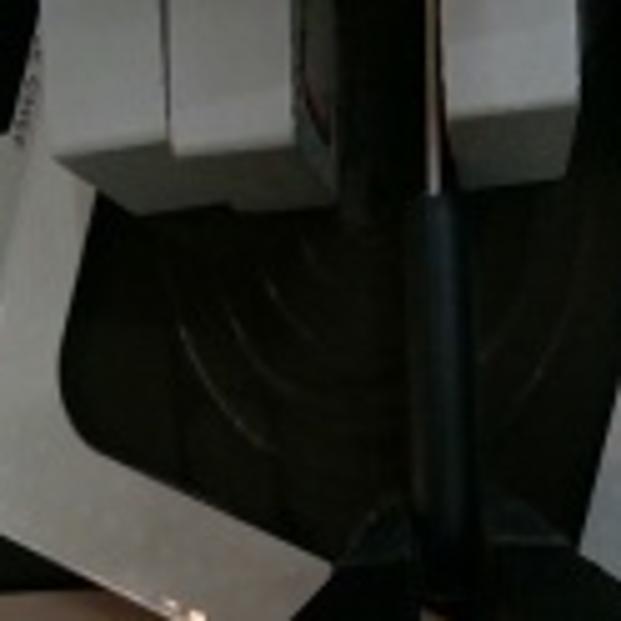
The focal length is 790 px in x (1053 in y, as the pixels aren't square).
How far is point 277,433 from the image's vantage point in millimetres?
166

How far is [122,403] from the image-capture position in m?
0.17

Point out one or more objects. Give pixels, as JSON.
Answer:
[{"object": "blade", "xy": [433, 47]}]

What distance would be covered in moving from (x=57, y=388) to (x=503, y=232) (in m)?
0.10

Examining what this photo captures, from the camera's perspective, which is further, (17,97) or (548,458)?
(17,97)

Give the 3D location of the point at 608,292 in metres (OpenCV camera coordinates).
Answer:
(0.058, -0.003, 0.148)

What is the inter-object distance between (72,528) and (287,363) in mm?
54

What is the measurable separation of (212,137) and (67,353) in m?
0.07

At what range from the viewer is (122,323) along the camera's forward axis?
17.7 centimetres

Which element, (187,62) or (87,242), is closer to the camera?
(187,62)

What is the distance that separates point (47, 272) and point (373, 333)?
7.4 cm

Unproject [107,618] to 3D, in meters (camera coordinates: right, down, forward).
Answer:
(-0.049, 0.056, 0.191)

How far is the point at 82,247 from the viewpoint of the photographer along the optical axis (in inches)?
7.14

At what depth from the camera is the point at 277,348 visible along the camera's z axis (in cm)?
16.8

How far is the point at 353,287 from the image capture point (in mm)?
165

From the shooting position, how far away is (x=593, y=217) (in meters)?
0.15

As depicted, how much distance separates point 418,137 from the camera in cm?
16.4
